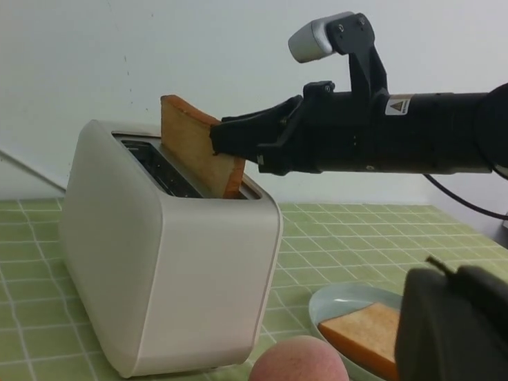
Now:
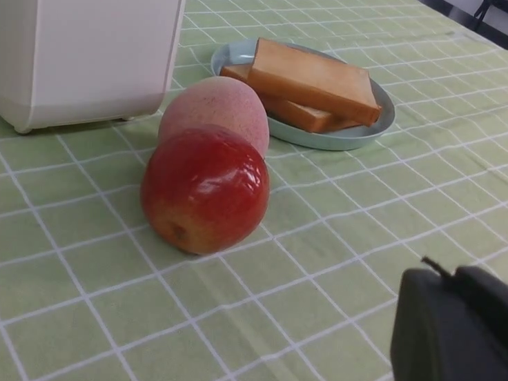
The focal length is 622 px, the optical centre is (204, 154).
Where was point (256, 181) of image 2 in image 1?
out of view
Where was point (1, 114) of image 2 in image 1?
[109, 360]
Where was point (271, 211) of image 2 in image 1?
out of view
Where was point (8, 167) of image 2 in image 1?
out of view
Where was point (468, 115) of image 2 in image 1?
out of view
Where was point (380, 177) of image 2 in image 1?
out of view
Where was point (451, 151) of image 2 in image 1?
out of view
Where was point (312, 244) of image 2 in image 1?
out of view
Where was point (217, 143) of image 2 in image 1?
out of view
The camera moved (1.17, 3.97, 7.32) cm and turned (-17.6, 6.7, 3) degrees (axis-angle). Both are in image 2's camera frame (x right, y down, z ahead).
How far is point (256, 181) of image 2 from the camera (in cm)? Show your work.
Match in image 1: out of view, so can't triangulate
Estimated depth ≈ 36.0 cm
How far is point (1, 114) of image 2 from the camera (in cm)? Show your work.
Match in image 1: (109, 360)
Lens distortion: small
With the camera's turn undone = (109, 360) rotated by (17.6, -6.7, -3) degrees = (45, 170)
Shift in y = 170 − 114 = 56 px
Pixels from centre = 170 − 154 = 16 px
Depth = (focal length × move down − pixels from centre × move ahead) / shift = (622 × 3.97 − 16 × 7.32) / 56 = (2469.34 − 117.12) / 56 = 2352.22 / 56 = 42.0 cm
